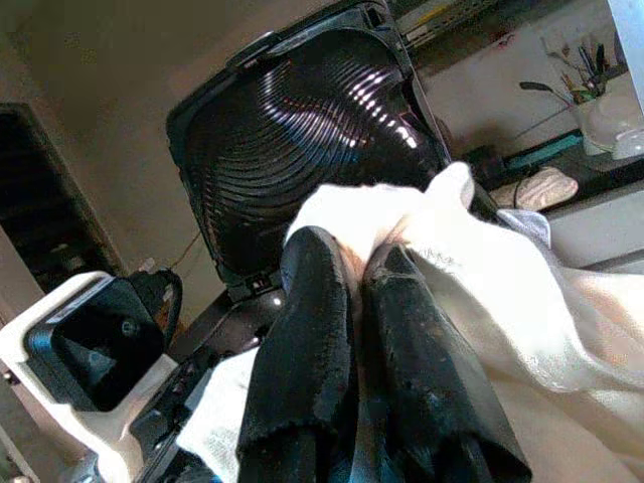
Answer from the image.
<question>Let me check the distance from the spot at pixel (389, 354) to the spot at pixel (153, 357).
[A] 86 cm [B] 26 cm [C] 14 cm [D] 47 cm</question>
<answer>C</answer>
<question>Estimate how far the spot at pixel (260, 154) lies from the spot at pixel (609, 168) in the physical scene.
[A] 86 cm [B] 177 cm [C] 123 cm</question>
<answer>A</answer>
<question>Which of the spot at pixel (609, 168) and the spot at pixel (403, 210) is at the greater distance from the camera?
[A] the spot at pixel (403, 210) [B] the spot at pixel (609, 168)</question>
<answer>B</answer>
